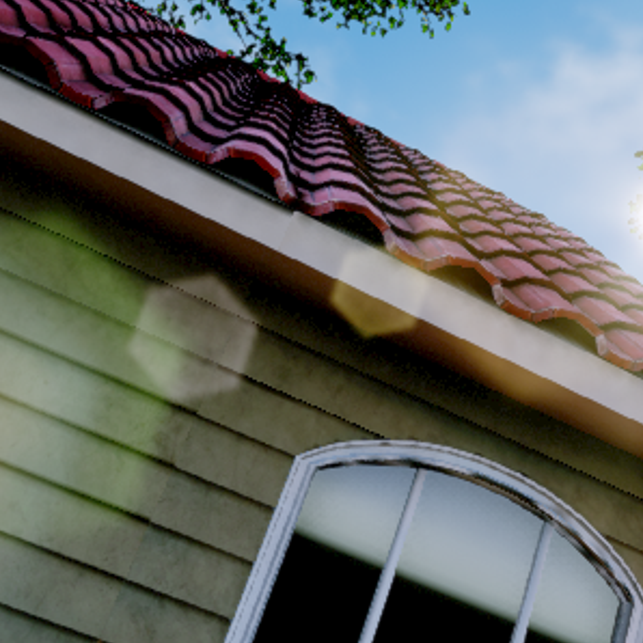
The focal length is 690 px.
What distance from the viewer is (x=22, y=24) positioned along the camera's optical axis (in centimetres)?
345

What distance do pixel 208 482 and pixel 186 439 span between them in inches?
8.5

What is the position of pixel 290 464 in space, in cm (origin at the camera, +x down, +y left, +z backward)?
(66, 15, -322)

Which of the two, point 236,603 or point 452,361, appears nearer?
point 236,603

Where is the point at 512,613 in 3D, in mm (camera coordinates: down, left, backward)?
(1429, -934, -3448)

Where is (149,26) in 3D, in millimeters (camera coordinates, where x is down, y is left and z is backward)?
(-2683, 1561, -6173)

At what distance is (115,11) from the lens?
535cm

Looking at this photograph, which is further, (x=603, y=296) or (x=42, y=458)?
(x=603, y=296)

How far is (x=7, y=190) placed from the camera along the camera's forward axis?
10.1 feet

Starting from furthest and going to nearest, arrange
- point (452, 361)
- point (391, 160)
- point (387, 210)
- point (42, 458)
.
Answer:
point (391, 160), point (387, 210), point (452, 361), point (42, 458)

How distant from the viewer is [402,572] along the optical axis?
3328 millimetres

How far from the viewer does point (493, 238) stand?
14.0ft

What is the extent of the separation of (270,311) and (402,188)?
1520 mm

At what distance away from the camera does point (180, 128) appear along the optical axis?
9.69 ft

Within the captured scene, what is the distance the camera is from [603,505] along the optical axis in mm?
3640

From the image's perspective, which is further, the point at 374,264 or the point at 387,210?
the point at 387,210

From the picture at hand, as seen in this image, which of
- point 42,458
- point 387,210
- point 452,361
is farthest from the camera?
point 387,210

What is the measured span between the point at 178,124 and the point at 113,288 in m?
0.80

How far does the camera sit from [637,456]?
3751 mm

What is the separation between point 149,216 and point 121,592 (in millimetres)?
1625

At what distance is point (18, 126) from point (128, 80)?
1.04 m

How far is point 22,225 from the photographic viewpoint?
3078mm

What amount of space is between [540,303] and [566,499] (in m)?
1.08
